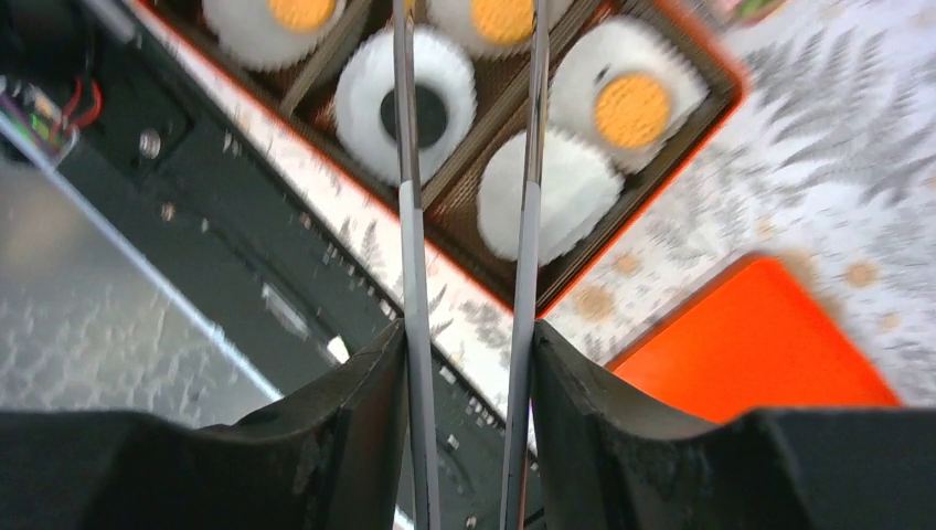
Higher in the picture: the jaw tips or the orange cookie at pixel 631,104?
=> In the picture, the orange cookie at pixel 631,104 appears higher than the jaw tips.
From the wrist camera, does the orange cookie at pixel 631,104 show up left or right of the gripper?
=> Going by the photo, right.
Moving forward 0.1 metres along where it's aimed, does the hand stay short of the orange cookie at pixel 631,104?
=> Yes
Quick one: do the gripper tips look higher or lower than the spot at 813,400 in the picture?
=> The gripper tips are higher in the picture.
